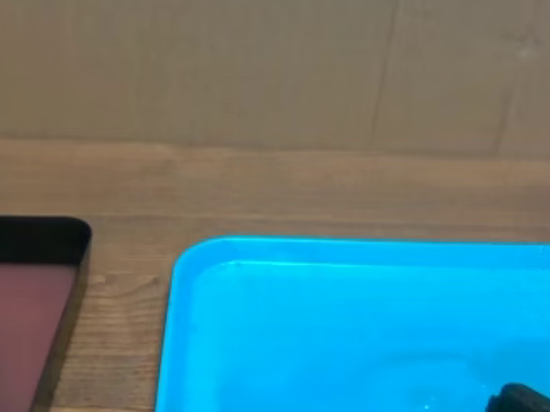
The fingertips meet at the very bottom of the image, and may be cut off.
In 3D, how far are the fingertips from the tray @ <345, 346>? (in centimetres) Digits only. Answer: 26.3
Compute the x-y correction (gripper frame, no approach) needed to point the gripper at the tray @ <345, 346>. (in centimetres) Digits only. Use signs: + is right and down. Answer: (7.5, 15.2)
